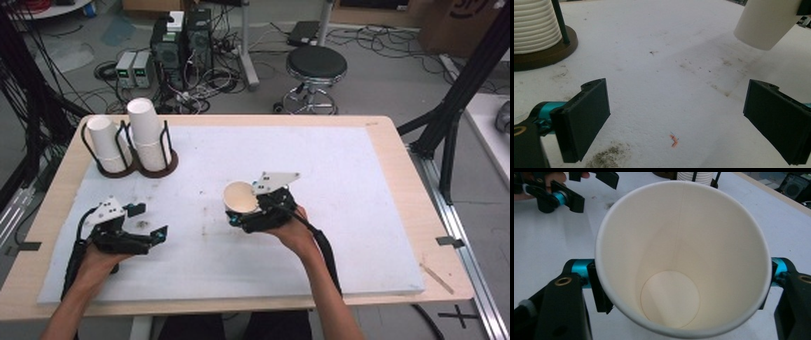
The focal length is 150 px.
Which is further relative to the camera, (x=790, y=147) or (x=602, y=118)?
(x=602, y=118)

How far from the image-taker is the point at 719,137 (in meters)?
0.139

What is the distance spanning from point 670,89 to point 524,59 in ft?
0.526

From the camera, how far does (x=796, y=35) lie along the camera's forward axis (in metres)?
0.392

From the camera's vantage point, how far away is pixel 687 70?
0.208m

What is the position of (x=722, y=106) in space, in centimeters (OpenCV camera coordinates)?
(6.7, 2.5, 16.8)

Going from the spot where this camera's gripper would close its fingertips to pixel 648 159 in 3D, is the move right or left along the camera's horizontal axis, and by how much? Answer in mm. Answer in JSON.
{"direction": "left", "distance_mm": 21}

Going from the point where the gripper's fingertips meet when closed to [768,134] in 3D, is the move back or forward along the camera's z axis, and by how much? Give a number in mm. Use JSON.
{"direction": "back", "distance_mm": 35}

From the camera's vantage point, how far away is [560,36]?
0.193m

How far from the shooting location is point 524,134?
0.174ft

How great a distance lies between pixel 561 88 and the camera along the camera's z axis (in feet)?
0.504

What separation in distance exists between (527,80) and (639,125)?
12.5 cm

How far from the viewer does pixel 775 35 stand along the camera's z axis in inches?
7.21

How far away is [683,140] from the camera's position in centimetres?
13.2

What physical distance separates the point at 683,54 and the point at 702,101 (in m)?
0.096

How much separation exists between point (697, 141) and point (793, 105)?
8.4cm

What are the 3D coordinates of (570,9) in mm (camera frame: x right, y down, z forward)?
(-184, -149, 300)

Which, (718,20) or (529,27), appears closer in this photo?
(529,27)

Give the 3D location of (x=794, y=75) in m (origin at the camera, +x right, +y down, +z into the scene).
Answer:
(0.210, -0.013, 0.241)

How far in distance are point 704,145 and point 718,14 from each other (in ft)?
1.319

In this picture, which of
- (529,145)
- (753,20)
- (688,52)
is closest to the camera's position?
(529,145)

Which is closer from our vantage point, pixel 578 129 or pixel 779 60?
pixel 578 129

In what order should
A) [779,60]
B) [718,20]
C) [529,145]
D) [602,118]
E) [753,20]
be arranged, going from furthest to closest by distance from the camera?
[718,20] → [779,60] → [753,20] → [602,118] → [529,145]

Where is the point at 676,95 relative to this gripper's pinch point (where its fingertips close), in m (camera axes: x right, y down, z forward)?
(0.006, 0.006, 0.057)

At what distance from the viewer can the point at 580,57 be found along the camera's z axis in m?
0.195

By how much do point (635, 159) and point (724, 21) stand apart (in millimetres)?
392

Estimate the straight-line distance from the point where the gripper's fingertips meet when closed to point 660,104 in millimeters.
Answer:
48
